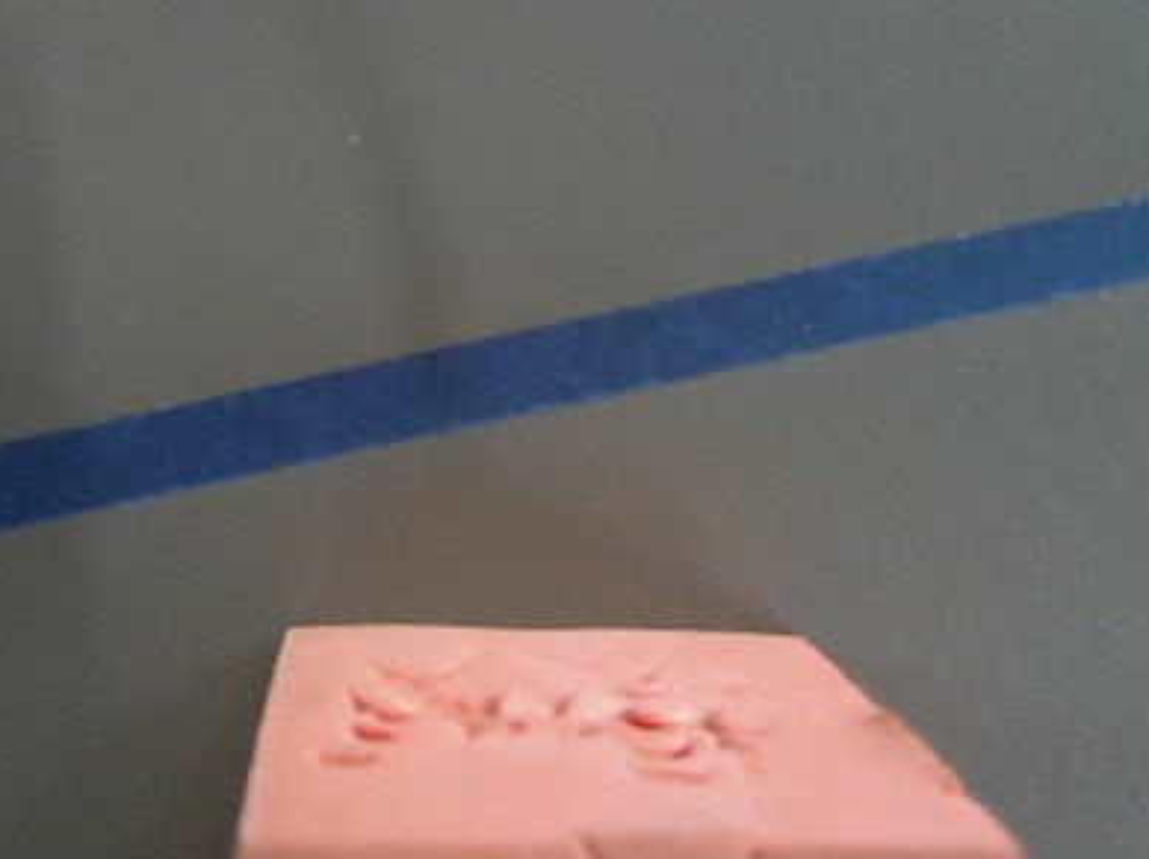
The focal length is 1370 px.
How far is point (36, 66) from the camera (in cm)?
15.4
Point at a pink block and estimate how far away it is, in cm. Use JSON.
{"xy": [485, 807], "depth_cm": 10.8}
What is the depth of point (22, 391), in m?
0.155
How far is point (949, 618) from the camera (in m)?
0.166
